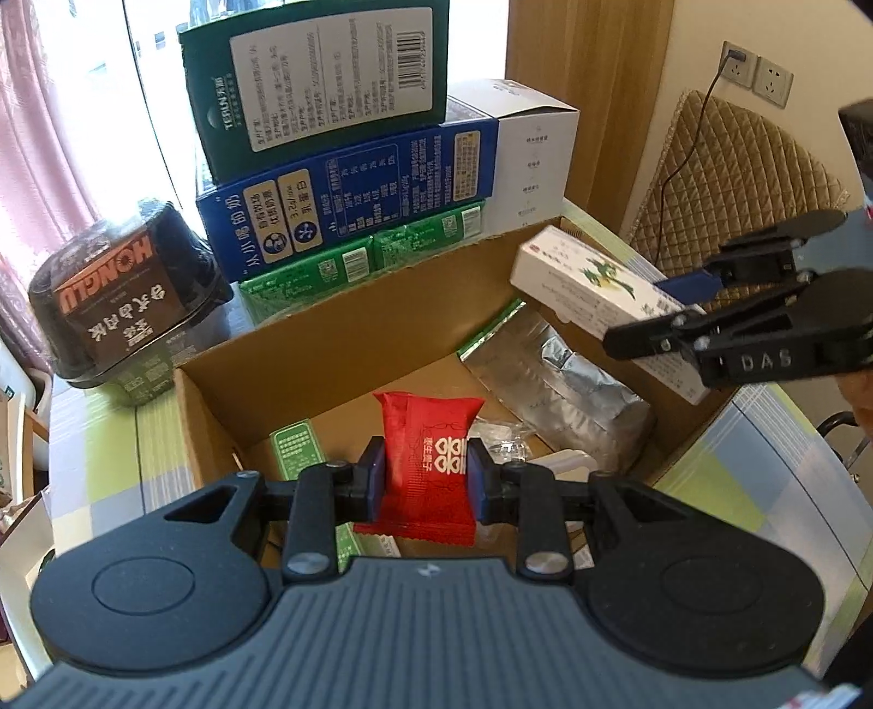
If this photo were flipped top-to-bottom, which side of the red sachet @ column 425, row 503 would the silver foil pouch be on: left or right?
right

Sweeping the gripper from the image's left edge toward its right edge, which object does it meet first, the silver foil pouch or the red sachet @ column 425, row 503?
the red sachet

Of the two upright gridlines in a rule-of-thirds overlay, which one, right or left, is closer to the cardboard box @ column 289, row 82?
left

